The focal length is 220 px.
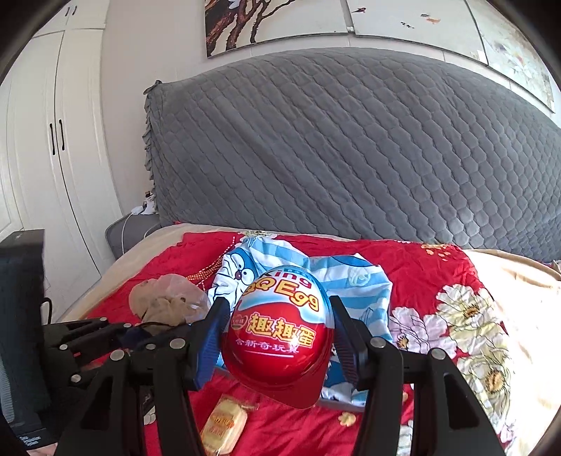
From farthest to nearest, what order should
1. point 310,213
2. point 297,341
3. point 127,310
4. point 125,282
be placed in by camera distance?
point 310,213, point 125,282, point 127,310, point 297,341

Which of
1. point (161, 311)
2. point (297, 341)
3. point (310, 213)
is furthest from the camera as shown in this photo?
point (310, 213)

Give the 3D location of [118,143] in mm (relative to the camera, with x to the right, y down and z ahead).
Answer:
(-1089, -693, 1042)

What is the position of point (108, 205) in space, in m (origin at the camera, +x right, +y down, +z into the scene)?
(-1.229, -0.290, 1.183)

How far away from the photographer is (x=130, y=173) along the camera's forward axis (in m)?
1.128

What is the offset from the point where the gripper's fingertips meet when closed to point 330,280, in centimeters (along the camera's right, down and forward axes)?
(8.6, 2.3, 22.3)

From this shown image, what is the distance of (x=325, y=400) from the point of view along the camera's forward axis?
0.631 ft

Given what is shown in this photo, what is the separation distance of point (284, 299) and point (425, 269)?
16.38 inches

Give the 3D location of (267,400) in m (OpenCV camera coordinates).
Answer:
(-0.014, 0.202, 0.229)

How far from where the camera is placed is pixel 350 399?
0.184 m

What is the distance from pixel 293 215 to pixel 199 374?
587 mm

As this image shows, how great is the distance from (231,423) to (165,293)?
0.564ft

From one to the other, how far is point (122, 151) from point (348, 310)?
5.140ft

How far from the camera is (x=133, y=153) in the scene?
3.456 feet

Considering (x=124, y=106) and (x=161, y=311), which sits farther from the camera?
(x=124, y=106)

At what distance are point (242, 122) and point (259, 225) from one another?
32.9cm

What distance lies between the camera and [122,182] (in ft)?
3.875

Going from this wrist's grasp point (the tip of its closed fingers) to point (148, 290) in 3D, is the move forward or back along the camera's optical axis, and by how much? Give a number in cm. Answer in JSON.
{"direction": "forward", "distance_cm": 3.1}

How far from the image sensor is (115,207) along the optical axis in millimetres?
1243

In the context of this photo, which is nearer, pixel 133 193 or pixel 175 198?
pixel 175 198

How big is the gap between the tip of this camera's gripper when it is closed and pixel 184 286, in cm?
10.0

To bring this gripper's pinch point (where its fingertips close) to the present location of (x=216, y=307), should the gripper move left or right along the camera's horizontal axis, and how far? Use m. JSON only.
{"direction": "left", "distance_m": 0.031}

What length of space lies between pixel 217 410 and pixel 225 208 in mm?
597

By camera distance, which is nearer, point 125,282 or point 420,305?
point 420,305

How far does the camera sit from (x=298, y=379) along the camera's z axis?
0.253 ft

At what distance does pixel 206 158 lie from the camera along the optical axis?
64.0 centimetres

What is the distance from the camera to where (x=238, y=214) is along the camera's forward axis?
685 millimetres
